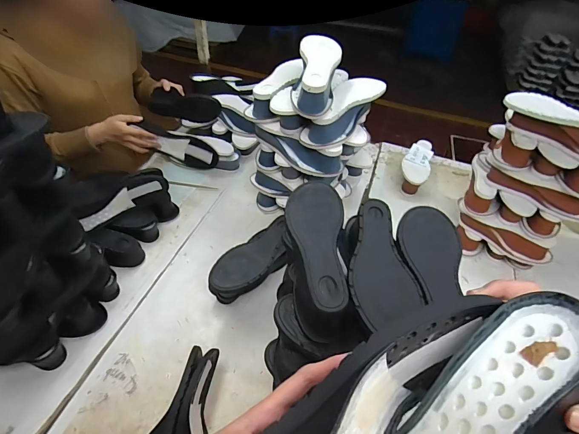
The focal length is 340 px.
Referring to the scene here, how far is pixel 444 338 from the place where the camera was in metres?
0.27

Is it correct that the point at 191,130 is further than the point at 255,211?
Yes

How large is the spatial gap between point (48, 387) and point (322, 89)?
2.592ft

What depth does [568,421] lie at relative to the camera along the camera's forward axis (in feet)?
0.63

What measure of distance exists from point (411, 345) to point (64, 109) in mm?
1004

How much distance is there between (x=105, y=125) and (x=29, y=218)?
0.41 meters

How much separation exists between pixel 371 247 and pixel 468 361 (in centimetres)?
27.1

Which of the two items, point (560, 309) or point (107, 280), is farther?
point (107, 280)

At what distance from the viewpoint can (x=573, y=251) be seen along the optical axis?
96.6 cm

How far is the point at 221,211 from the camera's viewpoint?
0.98 metres

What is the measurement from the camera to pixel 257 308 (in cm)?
79.5

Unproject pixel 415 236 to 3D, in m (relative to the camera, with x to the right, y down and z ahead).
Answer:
(0.191, 0.030, 0.518)

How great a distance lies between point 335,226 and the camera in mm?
524

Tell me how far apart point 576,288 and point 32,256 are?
4.092 ft

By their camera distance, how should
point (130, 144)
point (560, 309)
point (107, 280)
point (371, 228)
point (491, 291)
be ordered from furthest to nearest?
point (130, 144), point (107, 280), point (371, 228), point (491, 291), point (560, 309)

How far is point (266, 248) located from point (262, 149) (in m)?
0.30

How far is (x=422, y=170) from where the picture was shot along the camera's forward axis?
1.10 m

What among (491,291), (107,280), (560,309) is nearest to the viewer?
(560,309)

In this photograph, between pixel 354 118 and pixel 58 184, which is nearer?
pixel 58 184

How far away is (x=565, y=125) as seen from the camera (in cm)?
72.1

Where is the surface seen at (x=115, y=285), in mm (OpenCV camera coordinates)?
(-393, 154, 769)

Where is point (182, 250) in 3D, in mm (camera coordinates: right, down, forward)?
(-279, 88, 891)

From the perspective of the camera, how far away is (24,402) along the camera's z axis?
62.5cm
